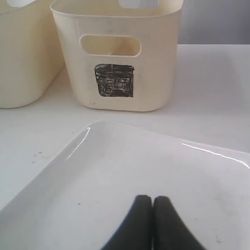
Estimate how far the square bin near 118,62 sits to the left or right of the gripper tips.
Left 4.1 centimeters
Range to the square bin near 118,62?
About 40.8 centimeters
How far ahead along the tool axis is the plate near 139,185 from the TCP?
About 20.3 centimeters
